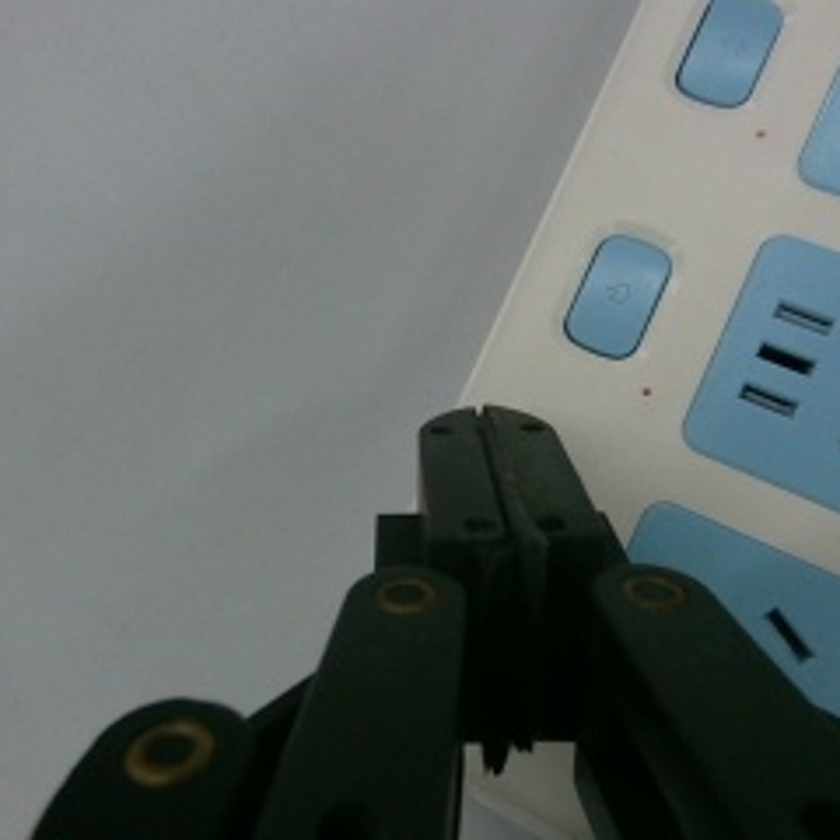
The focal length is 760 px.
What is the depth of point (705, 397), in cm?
10.9
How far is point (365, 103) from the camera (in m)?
0.161
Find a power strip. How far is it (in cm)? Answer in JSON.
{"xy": [792, 281], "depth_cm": 10.9}
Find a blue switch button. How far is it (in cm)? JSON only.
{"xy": [722, 68], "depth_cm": 11.5}
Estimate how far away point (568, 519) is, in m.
0.079
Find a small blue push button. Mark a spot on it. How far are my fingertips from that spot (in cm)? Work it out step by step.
Where the fingertips would meet: at (489, 463), depth: about 11.2 cm
Small blue push button: at (628, 271), depth: about 11.4 cm
Ahead = object depth - fingertip depth = 11.4 - 11.2 = 0.2 cm
Right of the fingertips: about 2.1 cm
Down from the fingertips: about -2.9 cm
Distance = sqrt(ahead^2 + right^2 + down^2) = sqrt(0.2^2 + 2.1^2 + (-2.9)^2) = 3.6 cm
